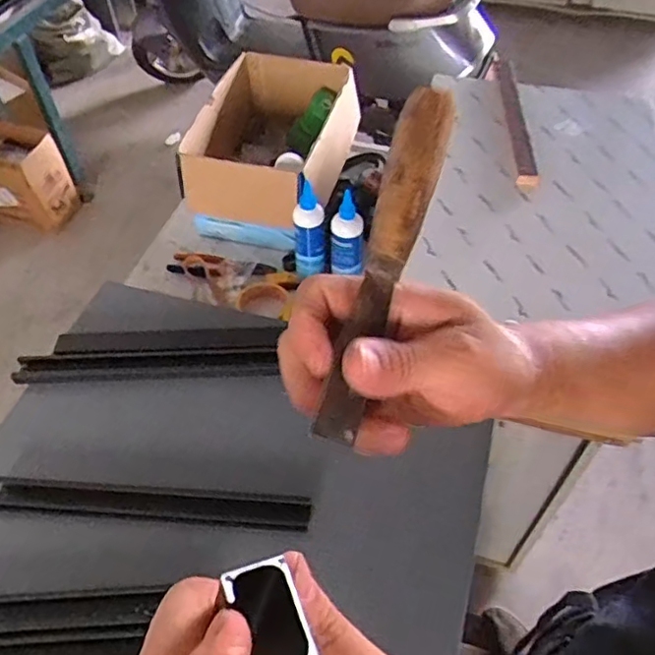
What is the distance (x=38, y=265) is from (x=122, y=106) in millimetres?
738

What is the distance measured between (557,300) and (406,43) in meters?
1.607

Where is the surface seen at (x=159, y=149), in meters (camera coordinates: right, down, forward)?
(-0.632, -0.669, 2.293)

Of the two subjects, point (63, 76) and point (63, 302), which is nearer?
point (63, 302)

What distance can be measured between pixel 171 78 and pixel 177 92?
5.8 cm

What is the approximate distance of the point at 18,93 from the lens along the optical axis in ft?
6.437

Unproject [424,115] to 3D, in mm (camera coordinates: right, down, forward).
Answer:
(40, -87, 249)

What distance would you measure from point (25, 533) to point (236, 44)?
2027 millimetres

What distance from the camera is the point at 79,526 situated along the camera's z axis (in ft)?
2.273

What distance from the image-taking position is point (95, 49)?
2442 millimetres

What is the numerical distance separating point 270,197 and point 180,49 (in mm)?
1590

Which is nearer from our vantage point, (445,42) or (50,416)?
(50,416)

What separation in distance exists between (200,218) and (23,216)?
43.96 inches

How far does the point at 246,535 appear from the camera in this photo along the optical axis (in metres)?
0.692

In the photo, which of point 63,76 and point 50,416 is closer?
point 50,416

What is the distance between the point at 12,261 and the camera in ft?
6.021

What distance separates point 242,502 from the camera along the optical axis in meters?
0.703

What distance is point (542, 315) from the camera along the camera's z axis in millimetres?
751

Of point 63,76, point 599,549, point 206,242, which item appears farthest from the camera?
point 63,76

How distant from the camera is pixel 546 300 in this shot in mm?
763

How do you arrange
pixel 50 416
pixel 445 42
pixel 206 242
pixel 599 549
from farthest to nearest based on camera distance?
pixel 445 42 > pixel 599 549 > pixel 206 242 > pixel 50 416

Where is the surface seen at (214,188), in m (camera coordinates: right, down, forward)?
(-0.176, -0.218, 0.953)

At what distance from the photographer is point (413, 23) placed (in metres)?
2.062
